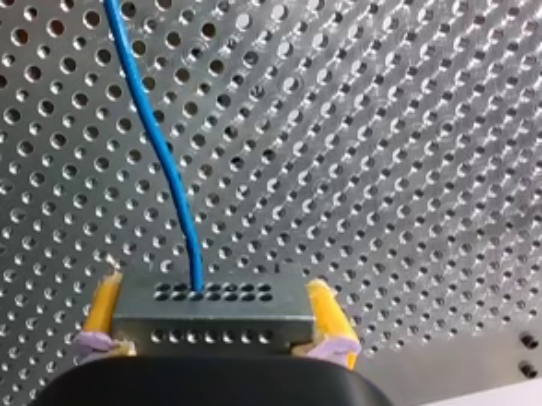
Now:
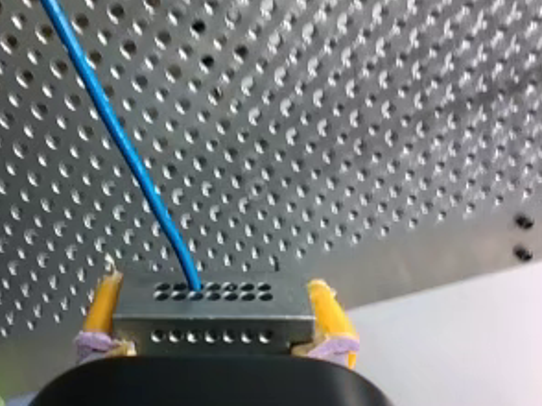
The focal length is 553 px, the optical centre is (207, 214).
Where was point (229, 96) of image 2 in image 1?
[259, 220]
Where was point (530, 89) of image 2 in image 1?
[534, 224]
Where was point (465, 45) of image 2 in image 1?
[475, 184]
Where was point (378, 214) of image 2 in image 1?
[393, 329]
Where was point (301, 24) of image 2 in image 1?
[327, 162]
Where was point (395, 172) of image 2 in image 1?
[409, 291]
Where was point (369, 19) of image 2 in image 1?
[389, 160]
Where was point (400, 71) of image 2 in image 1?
[416, 204]
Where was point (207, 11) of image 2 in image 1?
[244, 149]
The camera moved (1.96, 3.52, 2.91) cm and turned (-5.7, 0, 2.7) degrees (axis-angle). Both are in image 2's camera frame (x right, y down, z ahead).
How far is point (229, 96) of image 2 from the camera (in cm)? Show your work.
In image 1: (259, 220)
Lens distortion: small
With the camera's turn undone = (259, 220) rotated by (5.7, 0, -2.7) degrees = (258, 162)
Shift in y = 162 - 96 = 66 px
Pixels from centre = 162 - 214 = -52 px
Depth = (focal length * move down - pixels from centre * move ahead) / shift = (553 * 3.52 - (-52) * 2.91) / 66 = (1946.56 - (-151.32)) / 66 = 2097.88 / 66 = 31.8 cm
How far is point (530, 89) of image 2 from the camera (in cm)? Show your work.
In image 1: (534, 224)
Lens distortion: small
With the camera's turn undone = (534, 224) rotated by (5.7, 0, -2.7) degrees = (534, 153)
Shift in y = 153 - 89 = 64 px
Pixels from centre = 153 - 214 = -61 px
Depth = (focal length * move down - pixels from centre * move ahead) / shift = (553 * 3.52 - (-61) * 2.91) / 64 = (1946.56 - (-177.51)) / 64 = 2124.07 / 64 = 33.2 cm
